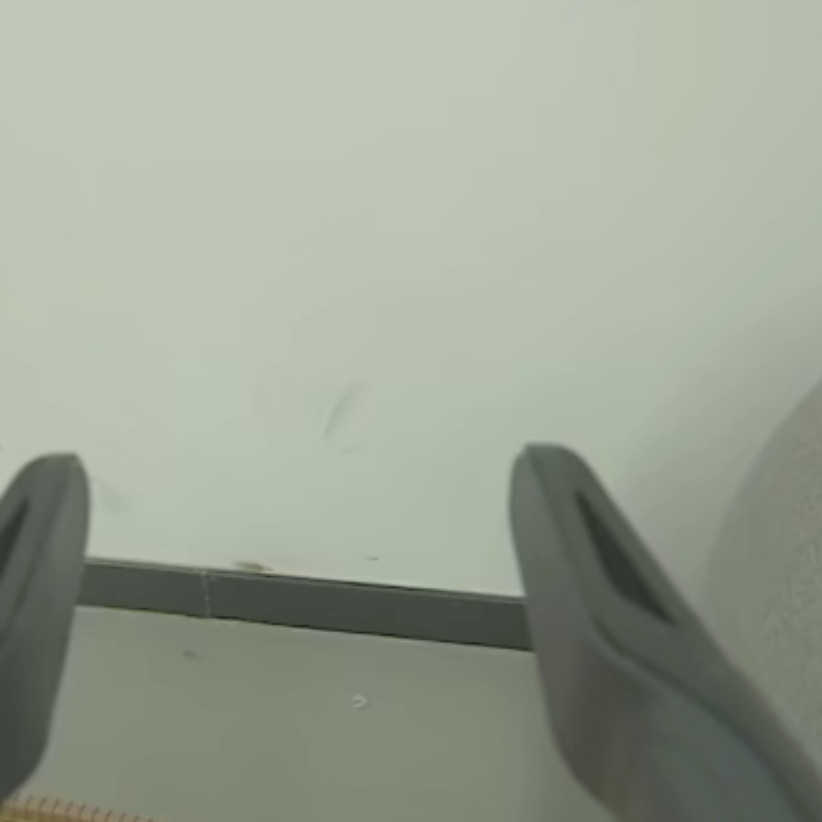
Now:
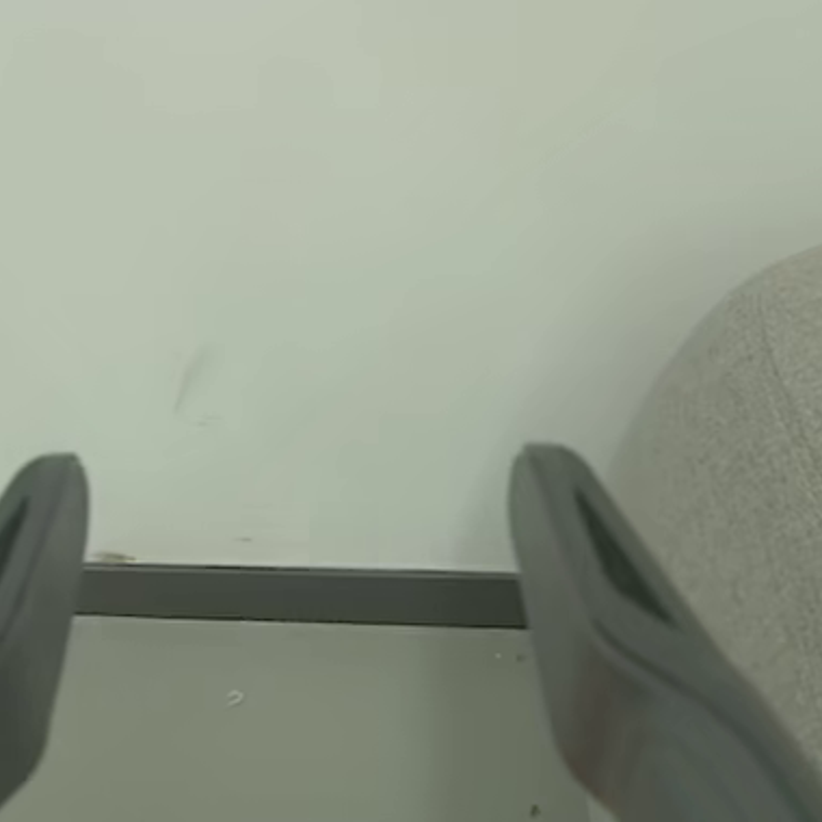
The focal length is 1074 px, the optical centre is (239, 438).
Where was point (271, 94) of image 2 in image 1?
[443, 165]
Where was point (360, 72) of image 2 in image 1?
[523, 150]
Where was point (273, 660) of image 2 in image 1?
[394, 672]
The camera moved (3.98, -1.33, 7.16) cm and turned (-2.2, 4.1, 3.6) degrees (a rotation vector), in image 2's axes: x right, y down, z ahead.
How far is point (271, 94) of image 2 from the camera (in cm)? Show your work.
In image 1: (443, 165)
Lens distortion: small
Corrected for the turn = (443, 165) rotated by (2.2, -4.1, -3.6) degrees = (347, 114)
Shift in x = 347 - 271 = 76 px
Pixels from centre = 347 - 239 = 108 px
Depth = (focal length * move right - pixels from centre * move ahead) / shift = (1074 * 3.98 - 108 * 7.16) / 76 = (4274.52 - 773.28) / 76 = 3501.24 / 76 = 46.1 cm
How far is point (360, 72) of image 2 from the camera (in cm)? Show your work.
In image 1: (523, 150)
Lens distortion: small
Corrected for the turn = (523, 150) rotated by (2.2, -4.1, -3.6) degrees = (425, 95)
Shift in x = 425 - 360 = 65 px
Pixels from centre = 425 - 239 = 186 px
Depth = (focal length * move right - pixels from centre * move ahead) / shift = (1074 * 3.98 - 186 * 7.16) / 65 = (4274.52 - 1331.76) / 65 = 2942.76 / 65 = 45.3 cm
